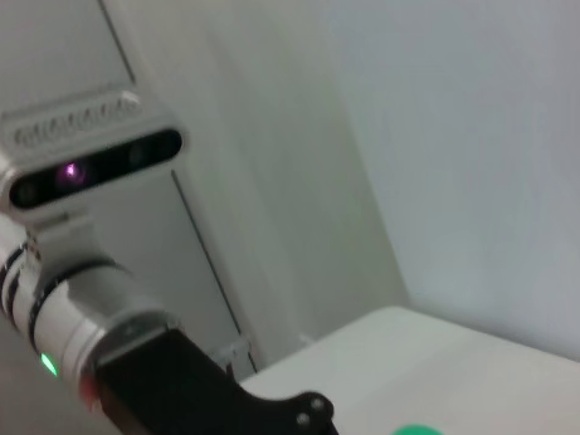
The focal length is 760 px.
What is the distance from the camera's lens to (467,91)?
654 mm

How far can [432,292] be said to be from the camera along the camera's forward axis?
2.767 ft

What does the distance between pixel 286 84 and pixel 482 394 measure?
0.574m

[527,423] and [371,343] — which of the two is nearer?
[527,423]

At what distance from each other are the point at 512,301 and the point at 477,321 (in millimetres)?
73

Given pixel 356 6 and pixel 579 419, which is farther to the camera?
pixel 356 6

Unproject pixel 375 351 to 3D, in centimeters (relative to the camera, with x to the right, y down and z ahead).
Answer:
(9.3, 14.5, 81.8)

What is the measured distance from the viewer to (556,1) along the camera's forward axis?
1.659ft

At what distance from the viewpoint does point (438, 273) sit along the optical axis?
0.815 meters

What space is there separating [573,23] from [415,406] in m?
0.352

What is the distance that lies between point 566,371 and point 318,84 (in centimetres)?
50.6

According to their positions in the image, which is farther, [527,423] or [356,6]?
[356,6]

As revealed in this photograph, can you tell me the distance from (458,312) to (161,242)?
41.69 inches

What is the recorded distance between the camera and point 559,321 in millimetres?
677

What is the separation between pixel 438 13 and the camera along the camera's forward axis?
64.7cm

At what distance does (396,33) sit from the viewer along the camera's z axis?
27.88 inches

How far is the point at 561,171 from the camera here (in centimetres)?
58.5

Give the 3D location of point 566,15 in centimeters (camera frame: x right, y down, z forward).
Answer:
(18.2, -13.3, 50.3)

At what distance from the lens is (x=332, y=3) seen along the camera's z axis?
0.784 meters

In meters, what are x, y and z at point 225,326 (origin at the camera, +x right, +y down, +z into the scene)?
(-0.156, 0.266, 1.855)

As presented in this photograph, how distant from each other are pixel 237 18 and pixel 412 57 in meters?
0.489
